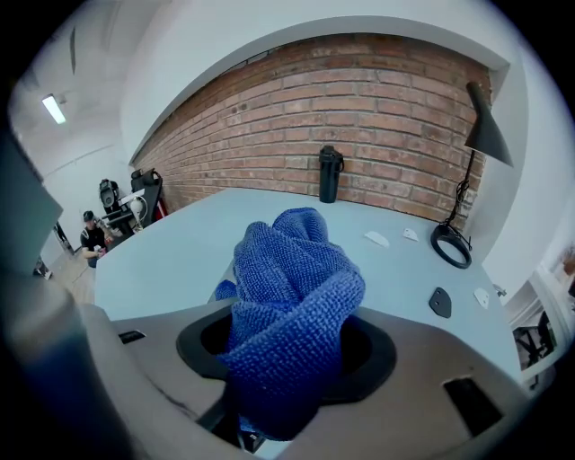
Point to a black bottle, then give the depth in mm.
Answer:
[330, 175], 465 mm

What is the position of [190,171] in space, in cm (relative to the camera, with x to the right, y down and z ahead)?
(-85.8, -51.1, 98.8)

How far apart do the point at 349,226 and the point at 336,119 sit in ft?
1.31

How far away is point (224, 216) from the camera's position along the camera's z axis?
1.532ft

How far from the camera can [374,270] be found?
9.36 inches

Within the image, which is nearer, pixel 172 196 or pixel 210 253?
pixel 210 253

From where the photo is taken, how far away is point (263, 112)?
0.51m

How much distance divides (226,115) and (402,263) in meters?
0.99

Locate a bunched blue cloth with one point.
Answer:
(288, 314)

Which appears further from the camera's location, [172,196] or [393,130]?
[172,196]

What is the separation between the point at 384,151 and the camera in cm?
38.5

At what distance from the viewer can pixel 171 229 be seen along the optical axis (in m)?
0.41

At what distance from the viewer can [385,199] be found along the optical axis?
18.22 inches

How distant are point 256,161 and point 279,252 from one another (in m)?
0.70

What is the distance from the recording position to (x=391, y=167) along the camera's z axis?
40.1 centimetres

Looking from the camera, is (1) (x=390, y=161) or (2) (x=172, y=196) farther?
(2) (x=172, y=196)

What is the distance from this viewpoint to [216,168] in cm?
81.9

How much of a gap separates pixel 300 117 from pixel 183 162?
1.13m

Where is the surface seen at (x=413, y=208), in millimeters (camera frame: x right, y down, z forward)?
(499, -81, 420)
